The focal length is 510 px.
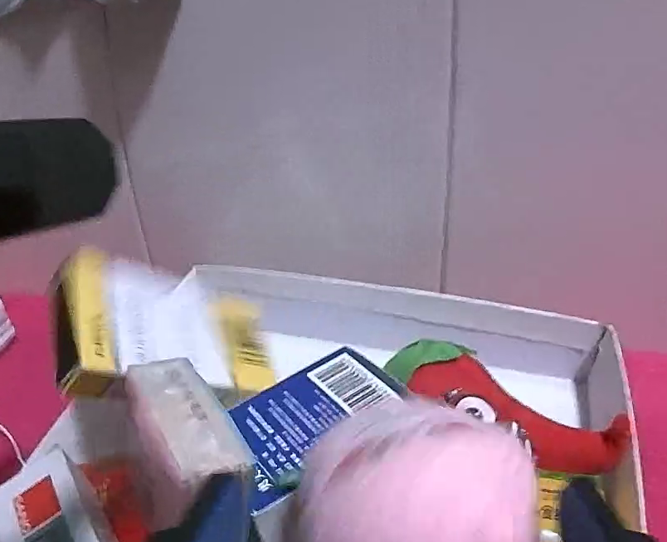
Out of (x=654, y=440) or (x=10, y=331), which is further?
(x=10, y=331)

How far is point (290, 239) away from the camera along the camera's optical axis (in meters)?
0.308

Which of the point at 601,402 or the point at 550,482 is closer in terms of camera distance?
the point at 550,482

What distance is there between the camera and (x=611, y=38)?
208 mm

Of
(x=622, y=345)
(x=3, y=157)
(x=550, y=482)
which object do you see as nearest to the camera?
(x=3, y=157)

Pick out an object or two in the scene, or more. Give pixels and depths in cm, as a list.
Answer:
- heaped white box [606,353]: 23.7 cm

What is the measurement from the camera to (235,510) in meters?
0.100

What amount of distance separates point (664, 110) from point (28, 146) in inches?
10.57

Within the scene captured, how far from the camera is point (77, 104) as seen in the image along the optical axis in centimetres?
29.3

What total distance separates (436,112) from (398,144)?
27mm

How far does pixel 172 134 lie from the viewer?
29.1 centimetres

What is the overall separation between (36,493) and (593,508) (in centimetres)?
19.2

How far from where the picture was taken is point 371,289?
11.35 inches

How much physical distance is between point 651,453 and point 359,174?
0.714 ft

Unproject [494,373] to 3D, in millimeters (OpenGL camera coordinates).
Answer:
(90, -57, -275)

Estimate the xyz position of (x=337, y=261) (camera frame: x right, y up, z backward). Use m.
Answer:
(0.002, 0.005, -0.309)

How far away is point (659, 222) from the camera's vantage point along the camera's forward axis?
0.245 meters

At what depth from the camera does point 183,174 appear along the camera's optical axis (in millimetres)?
302
